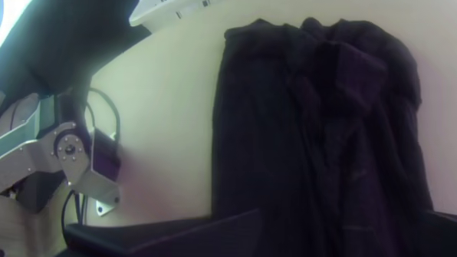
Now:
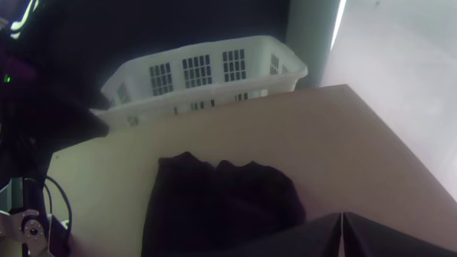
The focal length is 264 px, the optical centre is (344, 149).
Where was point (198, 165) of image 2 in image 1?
[276, 28]
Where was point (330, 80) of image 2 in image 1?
out of view
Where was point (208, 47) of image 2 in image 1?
out of view
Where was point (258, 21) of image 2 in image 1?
out of view
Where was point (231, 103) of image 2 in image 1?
out of view
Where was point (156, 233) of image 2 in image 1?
[229, 112]
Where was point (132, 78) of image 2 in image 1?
out of view
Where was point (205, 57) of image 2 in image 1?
out of view
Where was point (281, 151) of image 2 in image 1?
[369, 12]
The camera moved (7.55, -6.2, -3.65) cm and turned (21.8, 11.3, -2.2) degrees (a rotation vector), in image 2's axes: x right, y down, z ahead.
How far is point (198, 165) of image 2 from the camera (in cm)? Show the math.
Match in image 1: (276, 28)
Lens distortion: too large to triangulate
Estimated depth ~ 35.9 cm
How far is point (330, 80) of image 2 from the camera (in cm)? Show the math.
Match in image 1: out of view, so can't triangulate
Estimated depth ~ 108.5 cm
